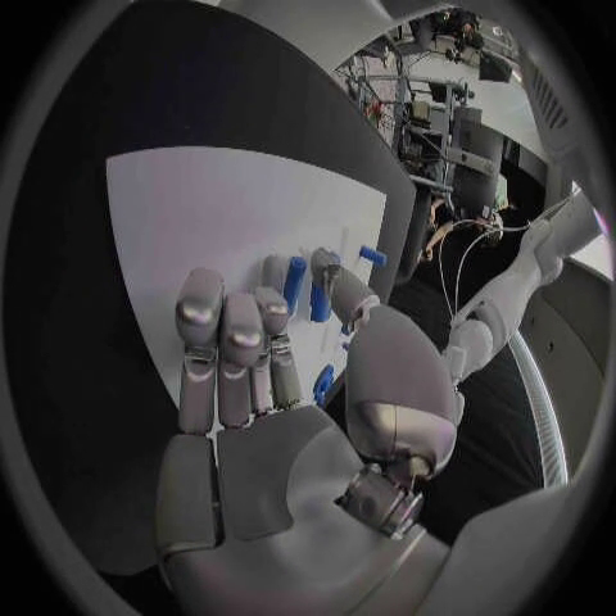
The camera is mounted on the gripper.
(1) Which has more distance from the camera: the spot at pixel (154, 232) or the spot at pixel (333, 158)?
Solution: spot at pixel (333, 158)
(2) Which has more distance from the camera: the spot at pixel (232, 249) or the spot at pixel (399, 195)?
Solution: spot at pixel (399, 195)
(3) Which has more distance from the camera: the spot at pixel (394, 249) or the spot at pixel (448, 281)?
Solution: spot at pixel (448, 281)
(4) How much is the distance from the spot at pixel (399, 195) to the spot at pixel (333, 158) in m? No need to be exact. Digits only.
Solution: 0.32
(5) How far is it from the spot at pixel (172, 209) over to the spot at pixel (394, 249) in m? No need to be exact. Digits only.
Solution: 0.55
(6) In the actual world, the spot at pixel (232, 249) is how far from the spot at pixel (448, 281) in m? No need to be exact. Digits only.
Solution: 3.50
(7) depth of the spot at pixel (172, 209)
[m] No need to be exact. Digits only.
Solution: 0.07
